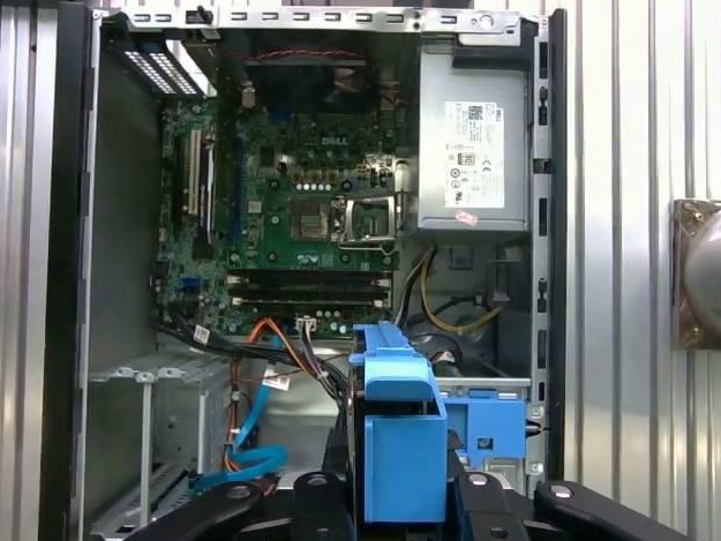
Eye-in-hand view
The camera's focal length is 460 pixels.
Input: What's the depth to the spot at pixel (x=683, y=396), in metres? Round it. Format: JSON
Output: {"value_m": 0.48}
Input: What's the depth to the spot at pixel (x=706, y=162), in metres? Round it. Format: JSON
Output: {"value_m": 0.49}
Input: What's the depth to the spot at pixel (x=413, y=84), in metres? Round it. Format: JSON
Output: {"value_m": 0.36}
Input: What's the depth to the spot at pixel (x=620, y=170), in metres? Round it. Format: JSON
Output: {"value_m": 0.49}
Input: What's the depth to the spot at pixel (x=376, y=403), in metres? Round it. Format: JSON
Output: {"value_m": 0.12}
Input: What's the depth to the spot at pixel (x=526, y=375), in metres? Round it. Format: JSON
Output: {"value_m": 0.33}
